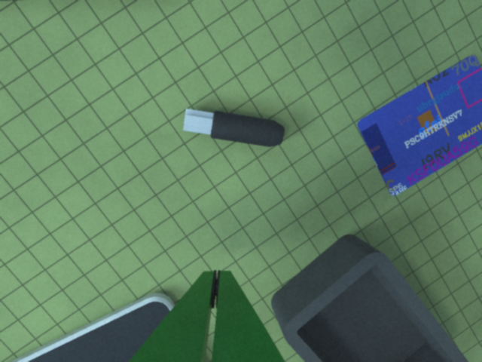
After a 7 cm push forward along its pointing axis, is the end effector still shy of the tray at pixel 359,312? Nope.
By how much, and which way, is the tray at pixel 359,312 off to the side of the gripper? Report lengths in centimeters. 9.0 cm right or so.
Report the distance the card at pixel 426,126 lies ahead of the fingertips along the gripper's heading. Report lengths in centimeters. Looks like 5.0 cm.
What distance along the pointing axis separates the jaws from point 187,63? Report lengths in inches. That'd be 1.5 in.
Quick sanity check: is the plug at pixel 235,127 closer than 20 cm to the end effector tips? Yep.
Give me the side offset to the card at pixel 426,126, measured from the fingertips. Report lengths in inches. 5.1 in right, roughly.
